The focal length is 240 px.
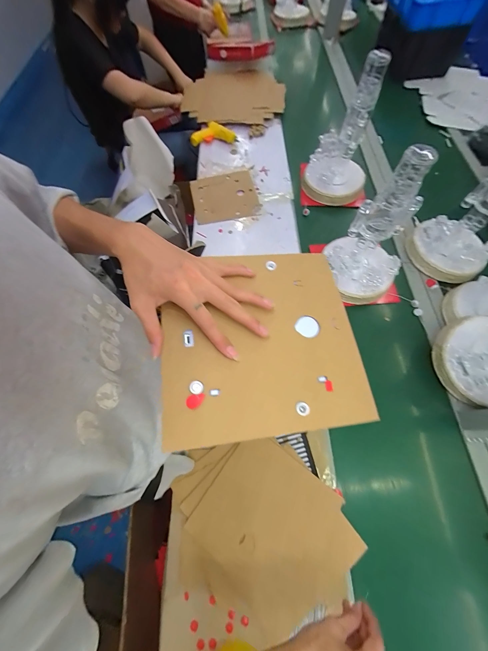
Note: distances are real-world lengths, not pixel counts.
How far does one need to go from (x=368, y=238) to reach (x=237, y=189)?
521mm

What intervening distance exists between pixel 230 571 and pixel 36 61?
1.919 meters

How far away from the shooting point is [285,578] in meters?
0.443

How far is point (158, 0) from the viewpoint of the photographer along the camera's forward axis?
4.257ft

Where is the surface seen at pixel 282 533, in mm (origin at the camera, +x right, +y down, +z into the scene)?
(75, 409, 477)

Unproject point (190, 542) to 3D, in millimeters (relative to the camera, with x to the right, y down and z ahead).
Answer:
(-100, 409, 457)

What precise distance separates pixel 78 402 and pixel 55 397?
32mm

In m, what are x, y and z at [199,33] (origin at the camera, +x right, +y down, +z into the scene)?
(-0.242, -1.583, 1.317)

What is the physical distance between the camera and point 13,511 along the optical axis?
0.521 ft

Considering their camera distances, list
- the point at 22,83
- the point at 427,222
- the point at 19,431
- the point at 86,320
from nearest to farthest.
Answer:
1. the point at 19,431
2. the point at 86,320
3. the point at 427,222
4. the point at 22,83

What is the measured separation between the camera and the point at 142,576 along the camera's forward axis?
81.1cm

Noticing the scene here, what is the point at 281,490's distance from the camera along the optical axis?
1.672 ft

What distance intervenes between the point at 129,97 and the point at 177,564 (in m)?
1.525

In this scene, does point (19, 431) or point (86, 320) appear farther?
point (86, 320)

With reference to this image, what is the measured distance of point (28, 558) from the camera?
0.668ft

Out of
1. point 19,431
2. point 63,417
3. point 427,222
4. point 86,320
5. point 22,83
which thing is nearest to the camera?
point 19,431

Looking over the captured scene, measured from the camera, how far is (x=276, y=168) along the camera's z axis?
909mm

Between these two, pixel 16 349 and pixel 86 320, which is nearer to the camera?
pixel 16 349

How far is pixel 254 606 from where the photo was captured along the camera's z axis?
0.430 meters

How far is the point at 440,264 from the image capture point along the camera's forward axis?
0.719m

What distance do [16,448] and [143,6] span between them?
84.42 inches

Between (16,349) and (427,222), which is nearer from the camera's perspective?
(16,349)

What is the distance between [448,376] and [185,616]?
0.708 m
